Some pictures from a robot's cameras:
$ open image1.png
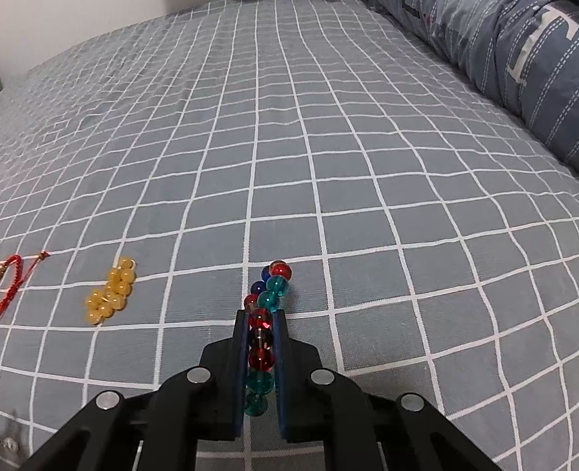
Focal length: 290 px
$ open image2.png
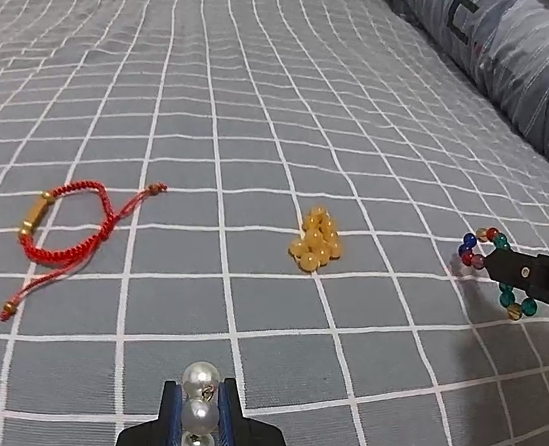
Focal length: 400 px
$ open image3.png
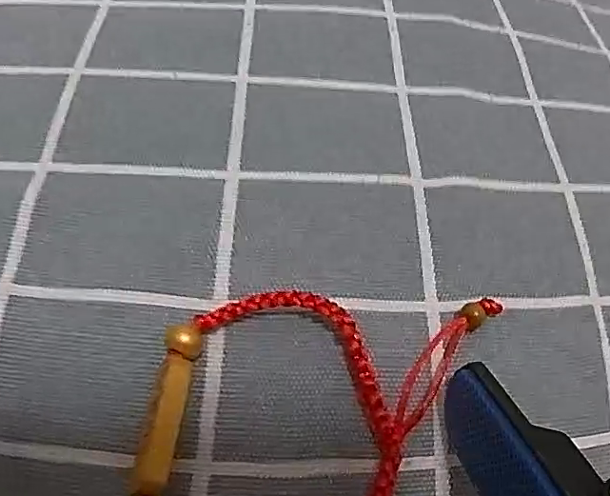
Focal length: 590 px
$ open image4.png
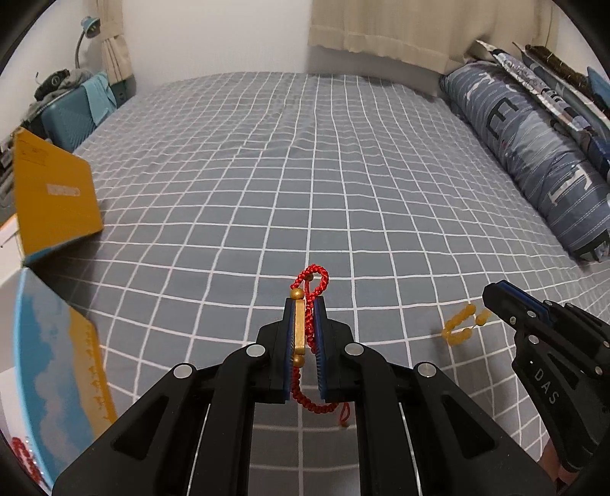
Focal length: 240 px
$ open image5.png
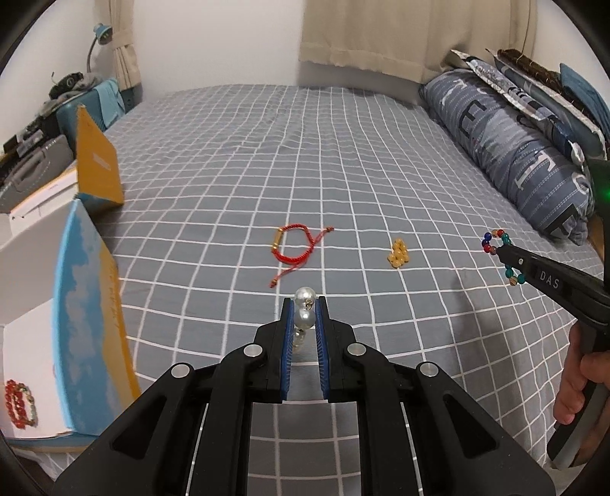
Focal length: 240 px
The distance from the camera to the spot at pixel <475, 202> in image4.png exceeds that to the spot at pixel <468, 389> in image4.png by 21.7 centimeters.
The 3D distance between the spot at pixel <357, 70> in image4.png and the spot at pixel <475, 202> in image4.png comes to 74.9 centimeters.
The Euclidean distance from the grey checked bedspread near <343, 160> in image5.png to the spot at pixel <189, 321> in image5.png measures 45.7 centimeters.
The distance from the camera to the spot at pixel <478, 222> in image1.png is 19.0 centimeters.
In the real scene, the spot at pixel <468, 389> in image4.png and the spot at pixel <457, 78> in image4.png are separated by 103.1 centimeters, point to point.
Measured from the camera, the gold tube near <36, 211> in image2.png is 20.1 centimeters away.
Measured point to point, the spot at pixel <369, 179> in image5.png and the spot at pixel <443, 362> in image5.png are 36.8 centimeters apart.
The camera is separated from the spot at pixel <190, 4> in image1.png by 68.4 centimeters.
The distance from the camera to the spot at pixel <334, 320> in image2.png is 19.8 centimeters.
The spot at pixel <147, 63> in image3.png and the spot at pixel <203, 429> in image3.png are 11.1 centimeters apart.
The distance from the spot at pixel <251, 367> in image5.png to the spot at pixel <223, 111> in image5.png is 87.9 centimeters.
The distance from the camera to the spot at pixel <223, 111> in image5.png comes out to 70.6 centimeters.
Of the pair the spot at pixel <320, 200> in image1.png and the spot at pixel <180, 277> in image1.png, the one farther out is the spot at pixel <320, 200> in image1.png.
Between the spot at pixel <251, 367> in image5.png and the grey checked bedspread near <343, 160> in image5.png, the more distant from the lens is the grey checked bedspread near <343, 160> in image5.png.
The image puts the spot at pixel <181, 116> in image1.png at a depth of 33.8 centimeters.
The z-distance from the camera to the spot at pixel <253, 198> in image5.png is 37.6 centimeters.
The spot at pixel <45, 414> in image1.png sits 10.9 centimeters from the camera.
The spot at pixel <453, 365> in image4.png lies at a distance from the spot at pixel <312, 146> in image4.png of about 44.3 centimeters.
